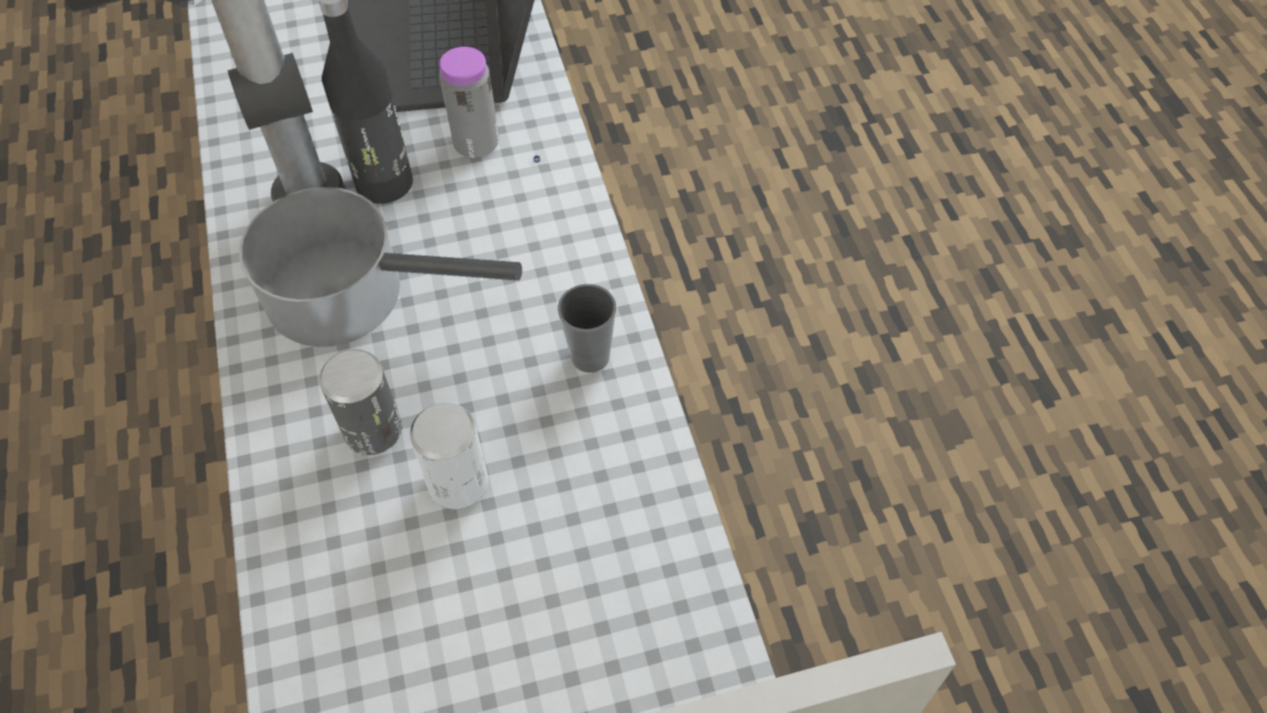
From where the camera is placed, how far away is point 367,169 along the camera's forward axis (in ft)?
4.613

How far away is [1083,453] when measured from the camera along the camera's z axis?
79.88 inches

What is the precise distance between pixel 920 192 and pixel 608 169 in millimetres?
662

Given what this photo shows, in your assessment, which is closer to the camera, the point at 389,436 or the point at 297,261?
the point at 389,436

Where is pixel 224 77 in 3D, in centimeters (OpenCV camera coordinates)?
(-57.7, -39.5, 159.2)

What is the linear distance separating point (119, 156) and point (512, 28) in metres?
1.339

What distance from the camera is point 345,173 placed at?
1.490 metres

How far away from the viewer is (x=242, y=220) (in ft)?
4.747

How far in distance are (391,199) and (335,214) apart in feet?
0.306

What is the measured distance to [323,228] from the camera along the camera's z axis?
1.404 meters

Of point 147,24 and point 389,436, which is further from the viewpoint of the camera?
point 147,24

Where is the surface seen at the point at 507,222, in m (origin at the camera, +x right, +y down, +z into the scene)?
(-0.162, -0.172, 1.441)

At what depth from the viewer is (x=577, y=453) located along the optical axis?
125.6 cm

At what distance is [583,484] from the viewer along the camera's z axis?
123.5 cm

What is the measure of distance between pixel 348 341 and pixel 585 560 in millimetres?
401

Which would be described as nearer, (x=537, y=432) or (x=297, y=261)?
(x=537, y=432)

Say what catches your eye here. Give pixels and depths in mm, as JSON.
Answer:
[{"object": "bottle", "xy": [363, 110], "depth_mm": 1324}, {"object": "cup", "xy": [588, 315], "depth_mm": 1300}]

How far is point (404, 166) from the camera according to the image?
143.8 centimetres
